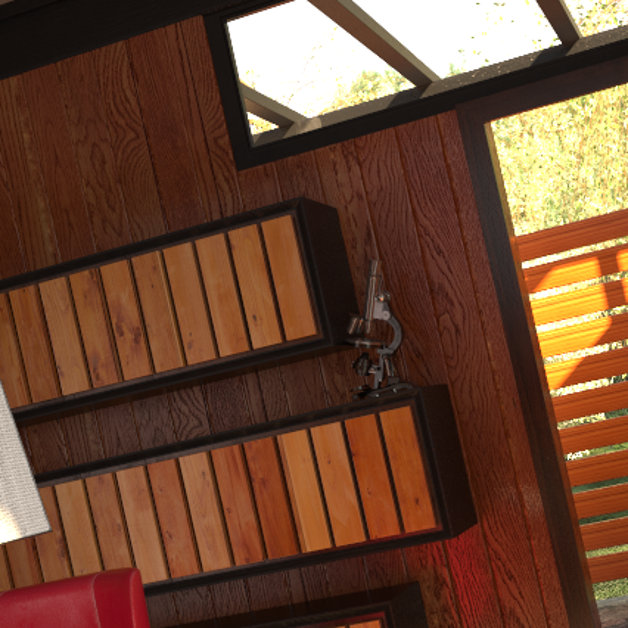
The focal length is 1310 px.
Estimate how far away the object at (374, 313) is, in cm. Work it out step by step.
Edge pixels: (372, 259), (394, 392)
True size ≈ 35.3 cm
Size in pixels = √((394 − 372)² + (392 − 259)²) = 135 px
Distance = focal length × true size / size in pixels = 1310 × 35.3 / 135 = 342.5 cm
